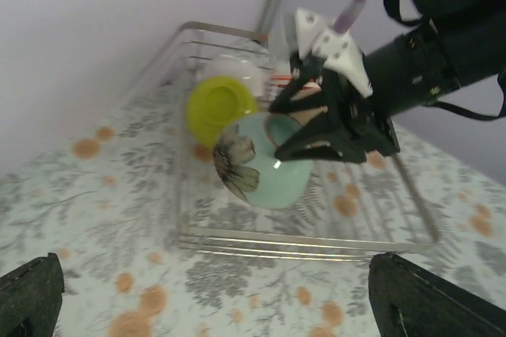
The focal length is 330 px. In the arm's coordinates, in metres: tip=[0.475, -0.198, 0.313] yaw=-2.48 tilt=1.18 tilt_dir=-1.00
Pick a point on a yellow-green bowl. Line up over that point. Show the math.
Yellow-green bowl: at (220, 99)
Where the gripper would land: below the image
Offset right in the image ~ 0.051 m
Offset up in the image ~ 0.326 m
Image right, in the arm's axes = (cos(yaw), sin(yaw)) = (cos(-2.48), sin(-2.48)) = (-0.789, -0.614)
Image up, in the arm's axes = (-sin(yaw), cos(yaw)) = (0.614, -0.789)
Move = offset right * image right + offset up * image up = 0.051 * (-0.789, -0.614) + 0.326 * (0.614, -0.789) = (0.160, -0.289) m
New position = tip + move = (0.475, -0.198) + (0.160, -0.289) = (0.635, -0.487) m
Distance to move = sqrt(0.160**2 + (-0.289)**2) = 0.330 m
Lined up to begin with (within 0.02 m)? 0.330 >= 0.02, so no
